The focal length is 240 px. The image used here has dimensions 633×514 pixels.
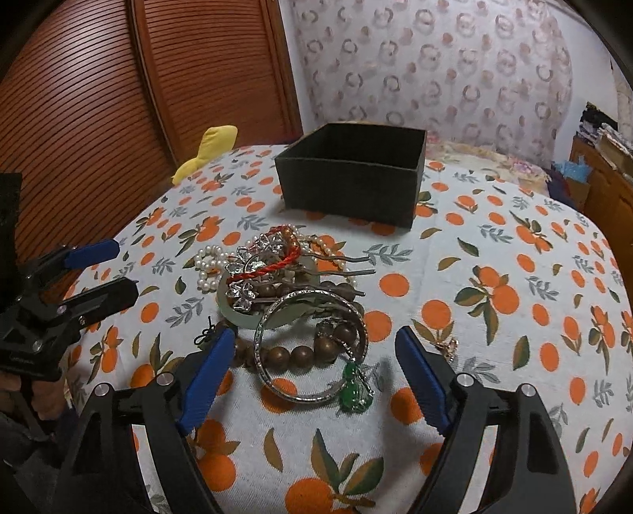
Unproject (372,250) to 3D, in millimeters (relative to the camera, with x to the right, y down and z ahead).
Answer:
(45, -13, 190)

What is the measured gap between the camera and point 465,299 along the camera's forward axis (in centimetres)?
14.5

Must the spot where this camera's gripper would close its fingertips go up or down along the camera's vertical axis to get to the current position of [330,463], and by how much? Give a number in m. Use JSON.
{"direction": "down", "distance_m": 0.063}

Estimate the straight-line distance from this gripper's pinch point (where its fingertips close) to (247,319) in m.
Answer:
0.04

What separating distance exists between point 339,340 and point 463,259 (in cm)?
12.1

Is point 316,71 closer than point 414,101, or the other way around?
point 414,101

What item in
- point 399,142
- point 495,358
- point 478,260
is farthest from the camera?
point 399,142

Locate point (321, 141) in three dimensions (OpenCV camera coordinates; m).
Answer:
(0.008, -0.154, 0.273)

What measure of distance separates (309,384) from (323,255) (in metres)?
0.10

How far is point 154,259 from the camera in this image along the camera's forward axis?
9.06 inches

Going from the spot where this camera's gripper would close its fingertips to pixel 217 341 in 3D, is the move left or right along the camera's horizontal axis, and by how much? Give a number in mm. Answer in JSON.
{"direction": "left", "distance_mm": 44}

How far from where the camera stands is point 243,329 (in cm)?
15.6

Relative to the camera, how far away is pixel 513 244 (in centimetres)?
17.0

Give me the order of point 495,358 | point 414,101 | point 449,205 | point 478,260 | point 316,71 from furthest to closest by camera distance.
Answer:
point 316,71 > point 414,101 > point 449,205 > point 478,260 > point 495,358

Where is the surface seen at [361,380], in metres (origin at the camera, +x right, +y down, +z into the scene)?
(0.025, 0.062, 0.122)

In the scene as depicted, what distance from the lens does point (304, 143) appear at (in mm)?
245

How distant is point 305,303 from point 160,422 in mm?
106

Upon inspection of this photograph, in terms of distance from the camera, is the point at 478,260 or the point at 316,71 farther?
the point at 316,71

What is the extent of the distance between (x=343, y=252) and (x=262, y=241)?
0.212 feet

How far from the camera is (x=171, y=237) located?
254 mm

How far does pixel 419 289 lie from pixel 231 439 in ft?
0.51

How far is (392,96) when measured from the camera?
1568mm

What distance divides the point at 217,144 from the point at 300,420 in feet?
2.12

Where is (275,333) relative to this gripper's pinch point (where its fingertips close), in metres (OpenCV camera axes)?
(-0.026, 0.007, 0.023)

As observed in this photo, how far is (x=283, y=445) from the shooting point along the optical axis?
10.3 centimetres

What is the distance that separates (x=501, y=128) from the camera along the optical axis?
124.9cm

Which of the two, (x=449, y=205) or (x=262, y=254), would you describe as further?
(x=449, y=205)
